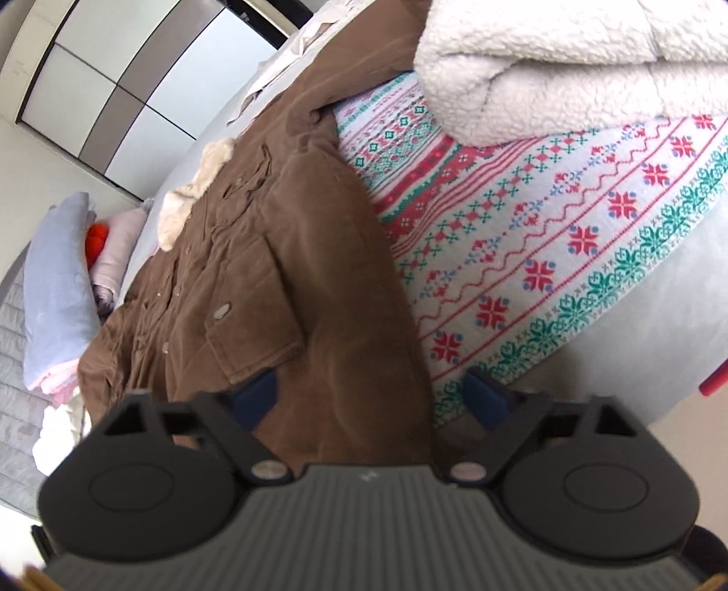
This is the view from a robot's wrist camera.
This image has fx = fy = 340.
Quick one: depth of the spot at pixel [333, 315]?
It's 176 mm away.
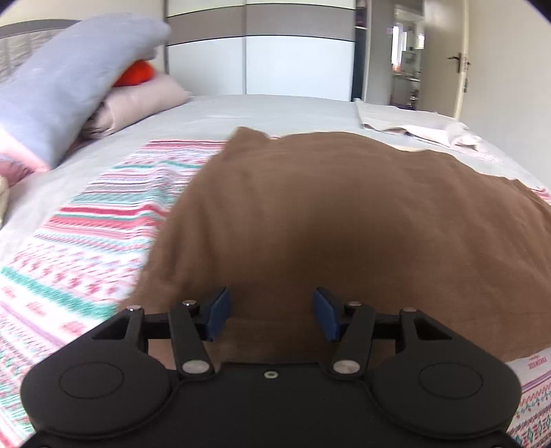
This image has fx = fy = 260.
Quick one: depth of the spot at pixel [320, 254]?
It's 188 mm away.
